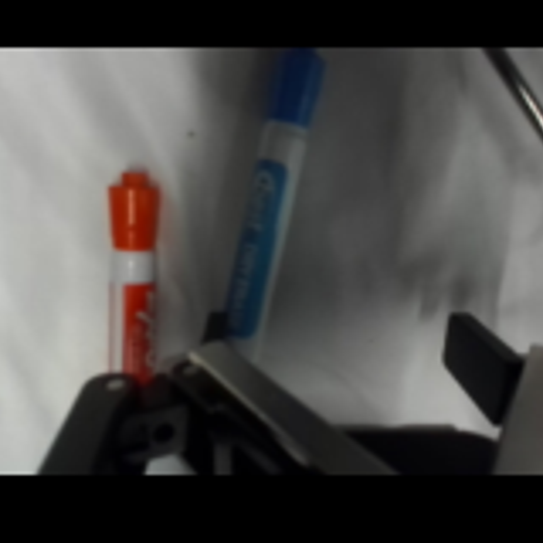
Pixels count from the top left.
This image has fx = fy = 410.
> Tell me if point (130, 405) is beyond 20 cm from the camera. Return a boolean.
False
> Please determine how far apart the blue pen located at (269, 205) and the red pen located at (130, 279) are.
6.0 cm
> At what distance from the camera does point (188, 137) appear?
15.5 cm
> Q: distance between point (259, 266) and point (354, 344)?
6.1 cm
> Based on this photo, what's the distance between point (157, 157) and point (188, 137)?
1.4 cm
